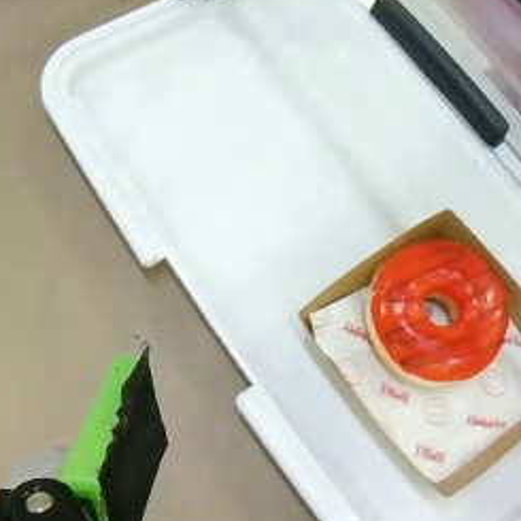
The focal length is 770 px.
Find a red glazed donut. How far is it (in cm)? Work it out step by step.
Pixel: (447, 275)
Endpoints: (439, 241), (439, 383)
Apparent size = 383 - 241 = 142 px
True size: about 9.1 cm
Distance from the camera = focal length * true size / apparent size = 770 * 9.1 / 142 = 49.3 cm
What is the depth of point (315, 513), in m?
0.414
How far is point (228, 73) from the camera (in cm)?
56.3
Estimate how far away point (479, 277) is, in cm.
48.2
